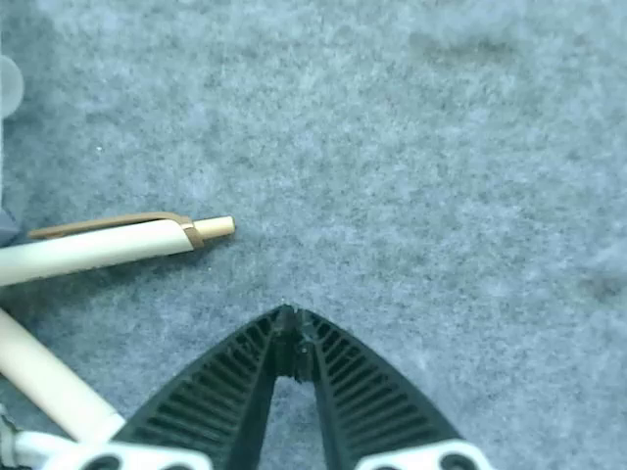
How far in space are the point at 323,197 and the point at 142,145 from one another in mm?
62

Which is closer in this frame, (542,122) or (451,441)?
(451,441)

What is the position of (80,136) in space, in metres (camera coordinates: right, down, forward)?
(-0.080, -0.033, 0.146)

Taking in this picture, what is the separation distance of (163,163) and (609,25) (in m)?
0.15

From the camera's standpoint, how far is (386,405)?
9.0 centimetres

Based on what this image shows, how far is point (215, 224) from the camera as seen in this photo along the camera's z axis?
0.446 ft

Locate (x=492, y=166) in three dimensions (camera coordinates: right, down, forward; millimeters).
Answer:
(53, -22, 140)

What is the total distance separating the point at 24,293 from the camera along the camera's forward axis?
0.456 feet

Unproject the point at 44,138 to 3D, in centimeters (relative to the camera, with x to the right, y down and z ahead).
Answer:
(-9.2, -3.2, 14.6)

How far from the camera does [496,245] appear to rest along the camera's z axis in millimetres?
137

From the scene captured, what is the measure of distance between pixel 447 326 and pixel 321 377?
52mm

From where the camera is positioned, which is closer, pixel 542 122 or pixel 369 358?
pixel 369 358

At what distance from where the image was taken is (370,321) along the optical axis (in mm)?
135

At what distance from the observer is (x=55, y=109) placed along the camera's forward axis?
147 mm

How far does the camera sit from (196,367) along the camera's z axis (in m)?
0.10

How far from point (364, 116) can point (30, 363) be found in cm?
12.5

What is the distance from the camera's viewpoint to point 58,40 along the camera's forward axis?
0.494 ft

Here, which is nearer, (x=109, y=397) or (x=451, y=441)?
(x=451, y=441)

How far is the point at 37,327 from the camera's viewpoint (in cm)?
13.8

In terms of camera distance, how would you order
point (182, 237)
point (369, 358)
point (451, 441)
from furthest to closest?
point (182, 237) → point (369, 358) → point (451, 441)

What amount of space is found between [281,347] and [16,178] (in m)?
0.11

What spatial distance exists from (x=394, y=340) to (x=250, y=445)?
58mm

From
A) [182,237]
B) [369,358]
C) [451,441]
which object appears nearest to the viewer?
[451,441]
